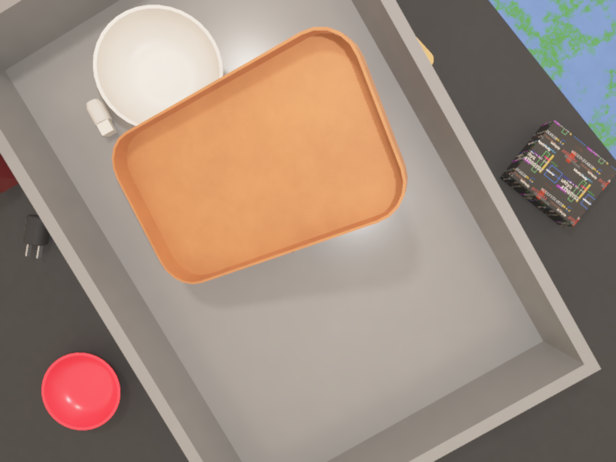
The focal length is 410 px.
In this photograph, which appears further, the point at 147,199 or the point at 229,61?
the point at 229,61

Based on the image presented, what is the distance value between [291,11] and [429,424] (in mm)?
480

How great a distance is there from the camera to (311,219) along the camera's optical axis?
14.43 inches

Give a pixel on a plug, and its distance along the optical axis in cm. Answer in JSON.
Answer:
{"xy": [35, 234], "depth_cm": 45.6}

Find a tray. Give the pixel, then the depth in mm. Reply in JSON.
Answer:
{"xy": [264, 160], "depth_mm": 362}

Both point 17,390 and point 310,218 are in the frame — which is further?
point 17,390

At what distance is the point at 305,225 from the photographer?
37.0 centimetres

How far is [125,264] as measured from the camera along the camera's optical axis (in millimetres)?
475

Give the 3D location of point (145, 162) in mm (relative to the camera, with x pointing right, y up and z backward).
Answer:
(-157, 66, -398)

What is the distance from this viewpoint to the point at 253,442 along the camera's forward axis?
1.590 feet

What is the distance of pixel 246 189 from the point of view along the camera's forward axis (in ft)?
1.233

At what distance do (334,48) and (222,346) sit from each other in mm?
341

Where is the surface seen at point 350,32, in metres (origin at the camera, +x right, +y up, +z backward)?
(0.048, 0.221, -0.459)

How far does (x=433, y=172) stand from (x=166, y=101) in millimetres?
296

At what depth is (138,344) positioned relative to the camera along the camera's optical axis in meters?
0.418

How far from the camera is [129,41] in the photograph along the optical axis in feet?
1.313

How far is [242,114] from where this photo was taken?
0.355 m

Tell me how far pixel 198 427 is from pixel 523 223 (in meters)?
0.425

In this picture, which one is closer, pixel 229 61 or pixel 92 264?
pixel 92 264

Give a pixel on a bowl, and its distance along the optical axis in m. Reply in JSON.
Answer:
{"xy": [153, 61], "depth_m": 0.411}
